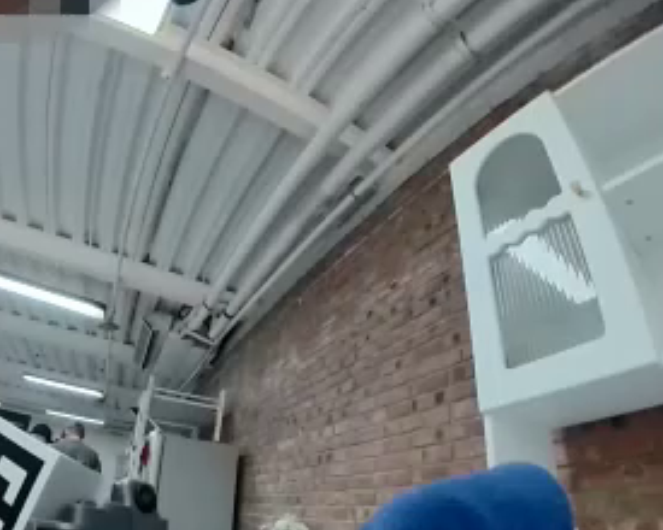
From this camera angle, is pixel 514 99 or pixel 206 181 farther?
pixel 206 181

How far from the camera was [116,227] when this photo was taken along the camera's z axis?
280.2 centimetres

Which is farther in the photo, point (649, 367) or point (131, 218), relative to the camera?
point (131, 218)

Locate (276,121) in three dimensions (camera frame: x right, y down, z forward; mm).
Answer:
(-280, -714, 1854)

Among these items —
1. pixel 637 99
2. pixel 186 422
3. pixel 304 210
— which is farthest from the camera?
pixel 186 422

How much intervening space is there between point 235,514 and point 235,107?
2.509 m

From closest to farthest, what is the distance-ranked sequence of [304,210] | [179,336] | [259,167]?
1. [304,210]
2. [259,167]
3. [179,336]

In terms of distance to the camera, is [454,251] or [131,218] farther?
[131,218]

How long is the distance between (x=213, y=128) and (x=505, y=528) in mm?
2359

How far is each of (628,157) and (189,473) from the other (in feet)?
8.359

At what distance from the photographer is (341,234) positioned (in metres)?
2.193

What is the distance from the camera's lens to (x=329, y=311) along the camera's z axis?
1.966m

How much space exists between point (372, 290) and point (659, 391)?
51.08 inches

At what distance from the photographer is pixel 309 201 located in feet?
6.495

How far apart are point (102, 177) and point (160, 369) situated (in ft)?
8.310

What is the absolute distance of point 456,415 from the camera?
3.154 feet

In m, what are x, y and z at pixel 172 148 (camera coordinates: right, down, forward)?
(-0.964, -0.733, 2.236)

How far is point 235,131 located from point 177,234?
110.2cm

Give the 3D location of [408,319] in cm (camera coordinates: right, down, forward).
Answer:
(29.0, 19.9, 134.8)

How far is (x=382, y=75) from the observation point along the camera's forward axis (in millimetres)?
1390

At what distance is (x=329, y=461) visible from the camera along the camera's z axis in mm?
1422

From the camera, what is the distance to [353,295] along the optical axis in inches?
71.12

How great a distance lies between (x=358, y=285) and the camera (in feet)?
5.926
